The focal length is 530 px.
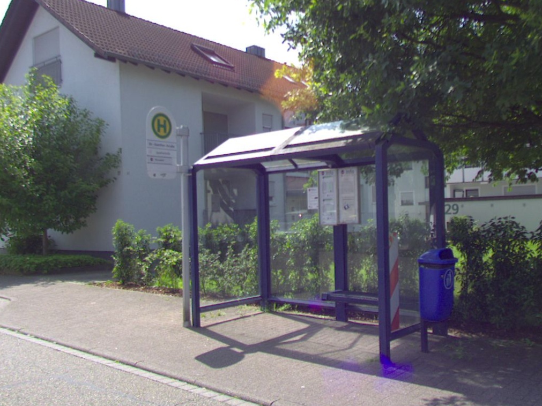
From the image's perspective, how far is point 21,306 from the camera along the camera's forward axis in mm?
9662

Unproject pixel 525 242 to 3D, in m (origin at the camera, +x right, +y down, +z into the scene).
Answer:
(3.05, 0.47, 6.37)

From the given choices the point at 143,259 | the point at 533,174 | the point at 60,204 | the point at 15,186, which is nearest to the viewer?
the point at 143,259

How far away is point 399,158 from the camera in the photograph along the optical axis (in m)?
6.64

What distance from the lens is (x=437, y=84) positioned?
5.31 meters

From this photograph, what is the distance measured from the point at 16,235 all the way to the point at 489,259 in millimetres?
16266

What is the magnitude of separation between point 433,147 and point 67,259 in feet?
40.2

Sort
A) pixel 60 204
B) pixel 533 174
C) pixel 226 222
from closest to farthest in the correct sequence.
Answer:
pixel 533 174
pixel 60 204
pixel 226 222

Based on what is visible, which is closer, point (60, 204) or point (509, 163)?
point (509, 163)

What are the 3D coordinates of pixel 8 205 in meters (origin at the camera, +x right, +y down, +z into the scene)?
(-7.41, 0.08, 15.25)

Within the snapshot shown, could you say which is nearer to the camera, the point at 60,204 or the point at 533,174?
the point at 533,174

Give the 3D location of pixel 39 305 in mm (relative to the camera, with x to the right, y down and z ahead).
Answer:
(-4201, 1820, 9767)

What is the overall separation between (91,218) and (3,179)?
356 cm

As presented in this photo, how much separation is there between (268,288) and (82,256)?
9.81 metres

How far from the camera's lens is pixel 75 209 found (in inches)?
638

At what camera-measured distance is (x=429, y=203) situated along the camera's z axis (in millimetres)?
6241

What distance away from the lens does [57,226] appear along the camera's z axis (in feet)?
51.8

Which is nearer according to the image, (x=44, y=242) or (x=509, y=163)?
(x=509, y=163)

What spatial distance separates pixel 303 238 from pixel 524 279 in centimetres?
321

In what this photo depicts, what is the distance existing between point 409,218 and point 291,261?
2.22 meters

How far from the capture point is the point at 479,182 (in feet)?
124

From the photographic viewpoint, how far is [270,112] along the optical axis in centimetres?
2270

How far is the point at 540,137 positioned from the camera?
13398 millimetres
